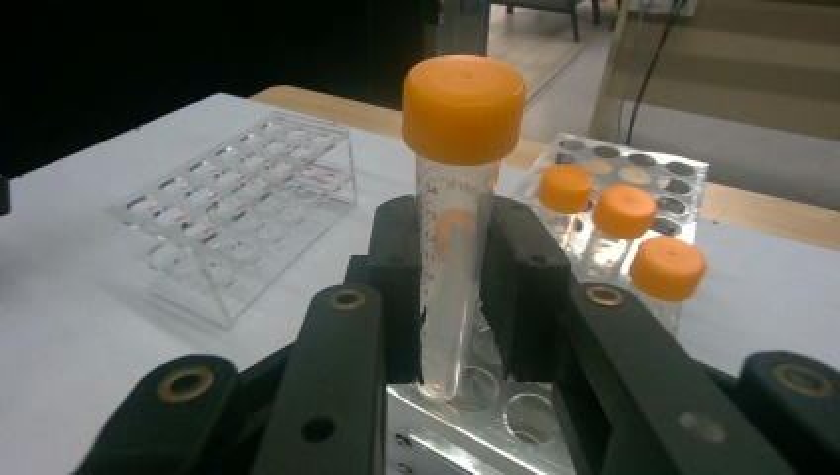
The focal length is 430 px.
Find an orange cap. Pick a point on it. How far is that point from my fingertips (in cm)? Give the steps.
Where the fingertips would meet: at (453, 262), depth ≈ 11.2 cm
Orange cap: at (668, 262), depth ≈ 13.6 cm
Forward = object depth − fingertip depth = 13.6 − 11.2 = 2.4 cm
Right of the fingertips ≈ 7.0 cm
Down from the fingertips ≈ 0.1 cm
Straight-line distance = √(forward² + right² + down²) = √(2.4² + 7.0² + 0.1²) = 7.4 cm
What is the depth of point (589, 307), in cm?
6.9
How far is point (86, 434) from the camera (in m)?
0.226
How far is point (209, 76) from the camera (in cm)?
112.6
